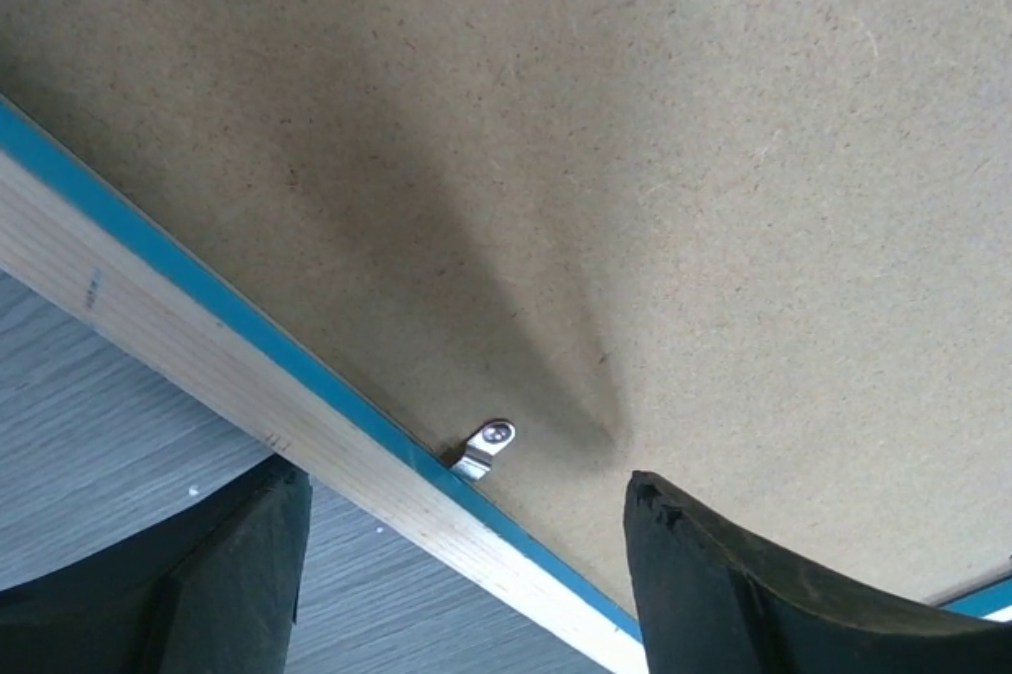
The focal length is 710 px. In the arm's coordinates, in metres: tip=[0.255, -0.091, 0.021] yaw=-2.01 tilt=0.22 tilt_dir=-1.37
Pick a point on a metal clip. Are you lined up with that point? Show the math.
Metal clip: at (486, 443)
Spot straight below the gripper: (461, 446)
Error right in the picture ≈ 0.006 m
Error up in the picture ≈ -0.001 m
Picture right, in the arm's axes = (cos(yaw), sin(yaw)) = (cos(-2.01), sin(-2.01)) = (-0.425, -0.905)
Picture up, in the arm's axes = (-sin(yaw), cos(yaw)) = (0.905, -0.425)
Move = error right * picture right + error up * picture up = 0.006 * (-0.425, -0.905) + (-0.001) * (0.905, -0.425) = (-0.003, -0.005) m
Target = tip + move = (0.255, -0.091) + (-0.003, -0.005) = (0.252, -0.096) m
Length of the move = sqrt((-0.003)^2 + (-0.005)^2) = 0.006 m
Lined up (within 0.02 m)? 0.006 < 0.02, so yes
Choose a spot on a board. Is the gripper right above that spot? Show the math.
Board: at (771, 245)
Spot straight below the gripper: (461, 446)
Error right in the picture ≈ 0.060 m
Error up in the picture ≈ 0.046 m
Picture right, in the arm's axes = (cos(yaw), sin(yaw)) = (cos(-2.01), sin(-2.01)) = (-0.425, -0.905)
Picture up, in the arm's axes = (-sin(yaw), cos(yaw)) = (0.905, -0.425)
Move = error right * picture right + error up * picture up = 0.060 * (-0.425, -0.905) + 0.046 * (0.905, -0.425) = (0.016, -0.074) m
Target = tip + move = (0.255, -0.091) + (0.016, -0.074) = (0.271, -0.165) m
Length of the move = sqrt(0.016^2 + (-0.074)^2) = 0.076 m
Lined up (within 0.02 m)? 0.076 >= 0.02, so no
